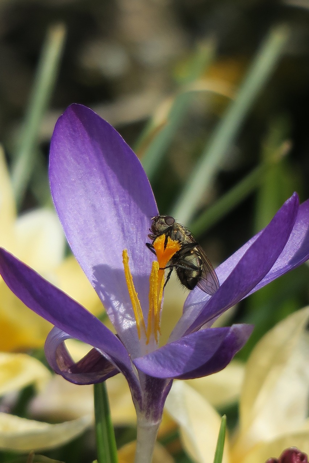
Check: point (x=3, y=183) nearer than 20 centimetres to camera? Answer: yes
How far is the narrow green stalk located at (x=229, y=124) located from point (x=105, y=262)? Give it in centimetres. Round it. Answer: 6
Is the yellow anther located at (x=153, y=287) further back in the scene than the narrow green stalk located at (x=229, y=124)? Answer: no
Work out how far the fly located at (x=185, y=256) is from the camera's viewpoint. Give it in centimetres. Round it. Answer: 8
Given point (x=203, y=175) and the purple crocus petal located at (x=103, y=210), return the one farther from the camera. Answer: point (x=203, y=175)
